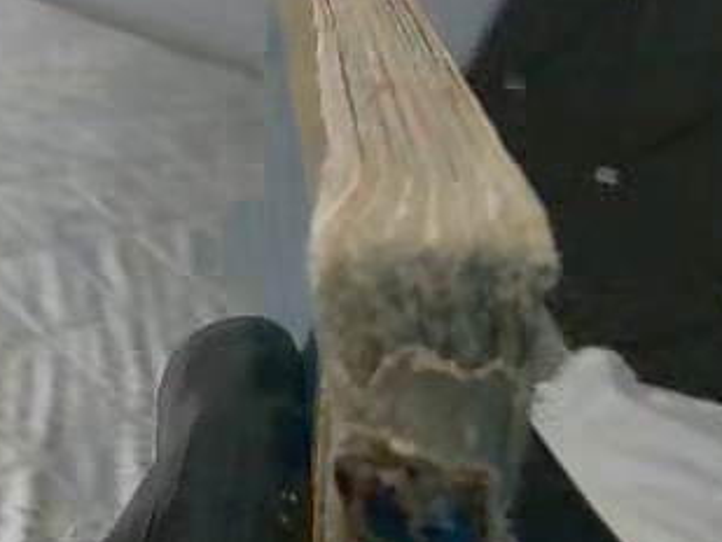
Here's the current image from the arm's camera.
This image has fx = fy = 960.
Depth of the surface at (68, 358) from the viewer in centimeters?
67.1
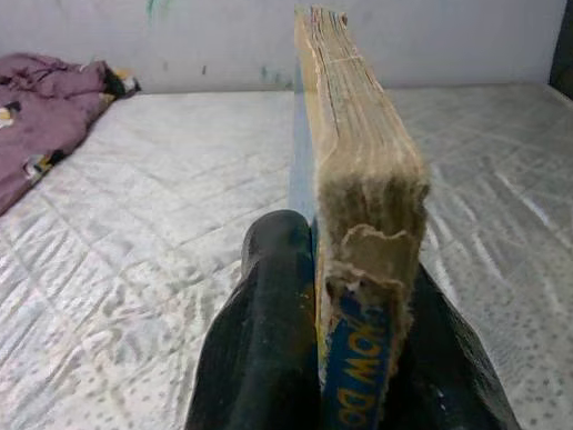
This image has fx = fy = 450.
Depth of the surface at (39, 400) from the viewer in centimeters?
50.6
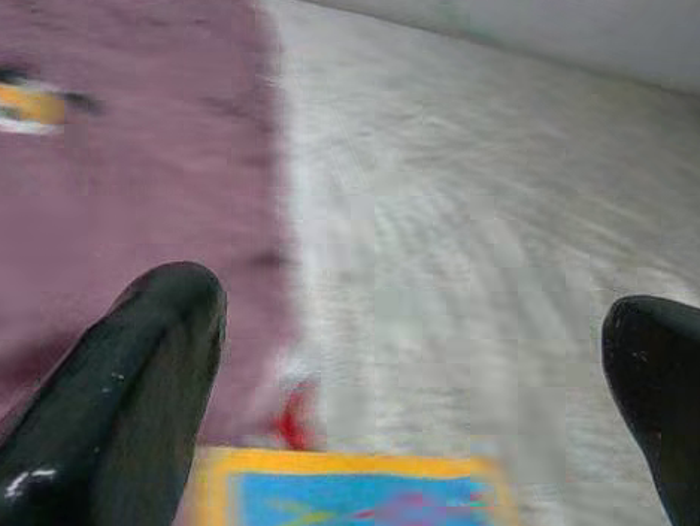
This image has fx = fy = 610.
Depth of the surface at (218, 333) from the viewer in centimeters?
10.4
